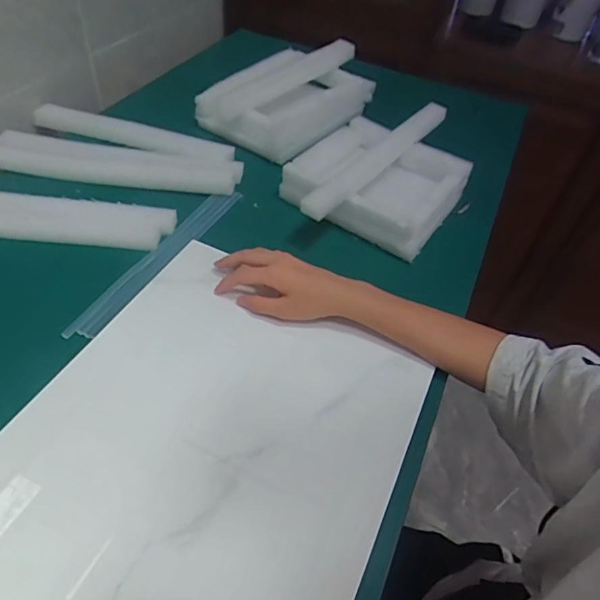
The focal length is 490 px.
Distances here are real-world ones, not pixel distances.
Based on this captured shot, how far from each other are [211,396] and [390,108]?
0.874 metres

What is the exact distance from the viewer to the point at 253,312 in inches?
19.25

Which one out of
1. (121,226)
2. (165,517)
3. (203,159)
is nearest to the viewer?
(165,517)

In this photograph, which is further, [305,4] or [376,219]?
[305,4]

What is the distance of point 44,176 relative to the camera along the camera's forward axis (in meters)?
0.633

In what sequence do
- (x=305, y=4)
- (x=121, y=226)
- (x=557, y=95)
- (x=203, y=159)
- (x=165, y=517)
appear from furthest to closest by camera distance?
(x=305, y=4)
(x=557, y=95)
(x=203, y=159)
(x=121, y=226)
(x=165, y=517)

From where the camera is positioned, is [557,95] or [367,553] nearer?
[367,553]

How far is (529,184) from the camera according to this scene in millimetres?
1006

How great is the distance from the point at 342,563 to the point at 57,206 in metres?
0.484

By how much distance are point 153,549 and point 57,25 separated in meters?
0.705

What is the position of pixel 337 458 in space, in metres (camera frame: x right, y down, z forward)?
(0.031, 0.133, 0.409)

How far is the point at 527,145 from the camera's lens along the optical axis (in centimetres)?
89.6

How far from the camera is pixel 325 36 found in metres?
1.042

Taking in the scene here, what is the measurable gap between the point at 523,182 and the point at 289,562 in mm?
902

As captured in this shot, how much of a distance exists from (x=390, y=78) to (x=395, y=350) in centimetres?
69.4

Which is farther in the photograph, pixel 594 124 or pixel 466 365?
pixel 594 124

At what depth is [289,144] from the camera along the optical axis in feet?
2.239

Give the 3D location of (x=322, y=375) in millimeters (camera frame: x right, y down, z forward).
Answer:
(21, 69, 451)

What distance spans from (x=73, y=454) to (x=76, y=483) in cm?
2.5

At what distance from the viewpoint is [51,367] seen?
446 mm

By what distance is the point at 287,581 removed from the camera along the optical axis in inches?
13.77

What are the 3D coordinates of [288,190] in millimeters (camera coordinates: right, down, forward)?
(-15, -139, 618)

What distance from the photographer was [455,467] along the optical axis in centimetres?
119.5
